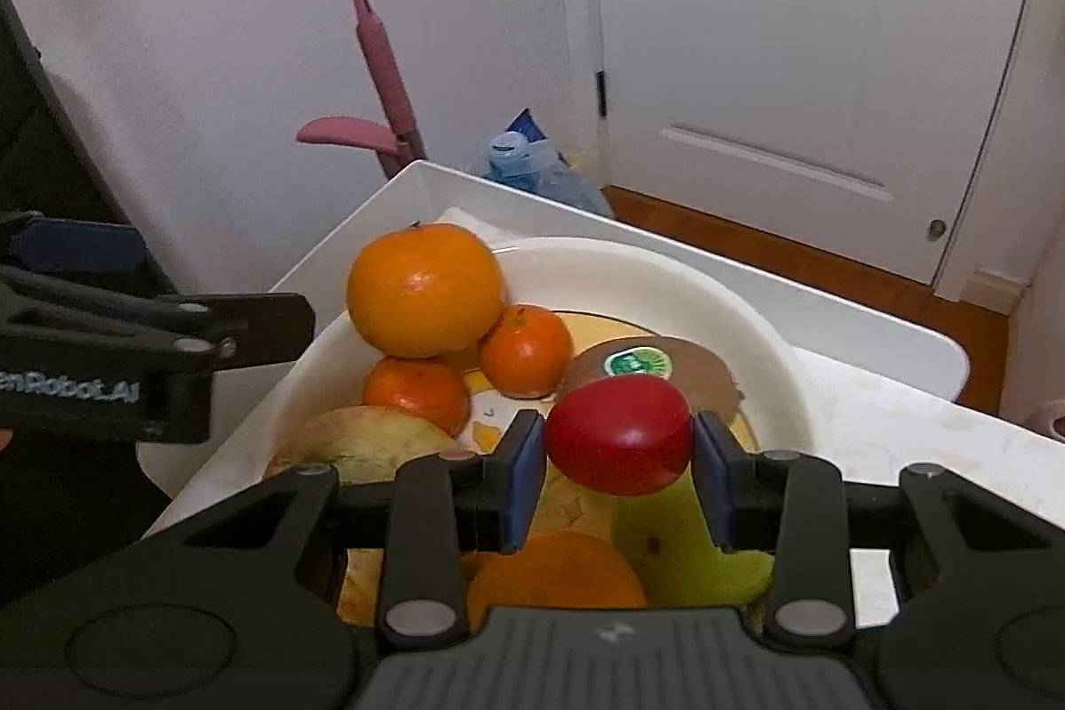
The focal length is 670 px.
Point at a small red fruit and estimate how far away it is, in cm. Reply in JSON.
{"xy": [620, 434], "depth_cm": 12.9}
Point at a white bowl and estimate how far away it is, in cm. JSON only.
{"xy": [747, 336], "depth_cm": 24.5}
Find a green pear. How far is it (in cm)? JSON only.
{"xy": [676, 545], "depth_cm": 17.4}
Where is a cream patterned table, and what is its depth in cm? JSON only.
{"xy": [1050, 496], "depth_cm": 21.4}
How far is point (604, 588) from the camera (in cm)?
15.5
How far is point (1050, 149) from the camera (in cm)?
95.7
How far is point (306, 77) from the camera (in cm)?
76.5
